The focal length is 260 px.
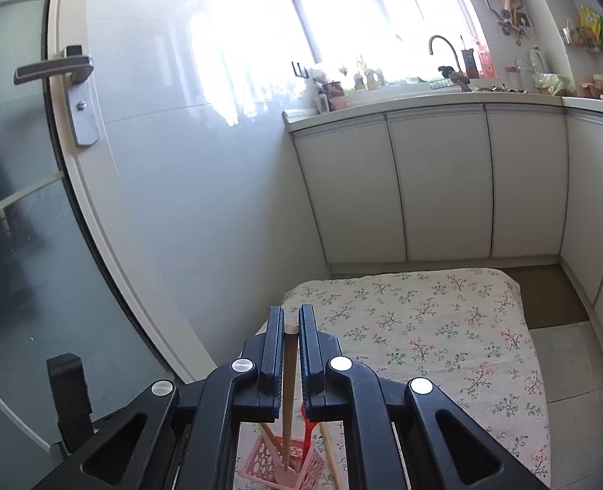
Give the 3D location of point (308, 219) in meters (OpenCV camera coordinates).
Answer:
(0.032, -0.112, 1.166)

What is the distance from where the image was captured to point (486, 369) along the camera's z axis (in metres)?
0.345

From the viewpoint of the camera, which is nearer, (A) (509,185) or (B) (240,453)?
(B) (240,453)

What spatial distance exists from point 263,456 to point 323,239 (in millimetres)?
1056

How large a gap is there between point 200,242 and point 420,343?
559 mm

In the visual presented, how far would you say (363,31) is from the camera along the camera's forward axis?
1194 mm

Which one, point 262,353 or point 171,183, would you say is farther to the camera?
point 171,183

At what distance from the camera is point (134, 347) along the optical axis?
0.331m

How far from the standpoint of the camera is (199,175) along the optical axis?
620 millimetres

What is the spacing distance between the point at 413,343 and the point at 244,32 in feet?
3.861

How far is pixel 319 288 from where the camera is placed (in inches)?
28.52

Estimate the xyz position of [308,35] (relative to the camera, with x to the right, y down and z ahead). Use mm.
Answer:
(64, -1397, 1321)

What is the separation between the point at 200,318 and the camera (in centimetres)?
59.9

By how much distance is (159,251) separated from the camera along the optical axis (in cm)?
50.8

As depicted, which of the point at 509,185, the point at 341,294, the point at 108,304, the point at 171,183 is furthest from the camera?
the point at 509,185

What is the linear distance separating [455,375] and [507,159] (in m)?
0.851

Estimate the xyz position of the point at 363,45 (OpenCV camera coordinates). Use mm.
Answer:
(402, -1241, 1239)

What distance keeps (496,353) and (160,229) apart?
0.741m

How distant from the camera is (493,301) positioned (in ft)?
1.552

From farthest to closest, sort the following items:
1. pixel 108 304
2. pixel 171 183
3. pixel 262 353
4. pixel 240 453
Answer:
pixel 171 183 → pixel 240 453 → pixel 108 304 → pixel 262 353

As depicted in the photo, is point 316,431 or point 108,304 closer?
point 108,304

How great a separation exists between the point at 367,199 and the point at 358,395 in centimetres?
106.5

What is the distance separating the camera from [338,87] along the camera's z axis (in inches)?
54.00
